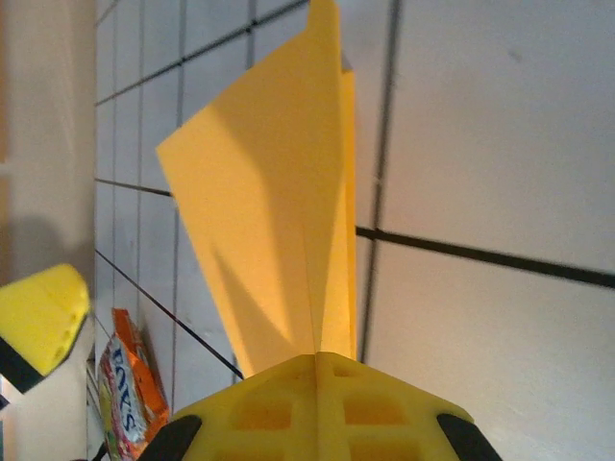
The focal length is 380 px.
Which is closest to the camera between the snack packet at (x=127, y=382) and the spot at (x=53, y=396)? the snack packet at (x=127, y=382)
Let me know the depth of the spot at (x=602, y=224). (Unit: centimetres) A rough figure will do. 9 centimetres
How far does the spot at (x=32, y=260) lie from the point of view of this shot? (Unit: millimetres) 552 millimetres
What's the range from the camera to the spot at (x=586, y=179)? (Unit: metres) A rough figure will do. 0.09 metres
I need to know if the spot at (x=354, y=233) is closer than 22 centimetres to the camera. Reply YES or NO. YES
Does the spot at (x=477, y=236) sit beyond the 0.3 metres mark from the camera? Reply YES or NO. NO
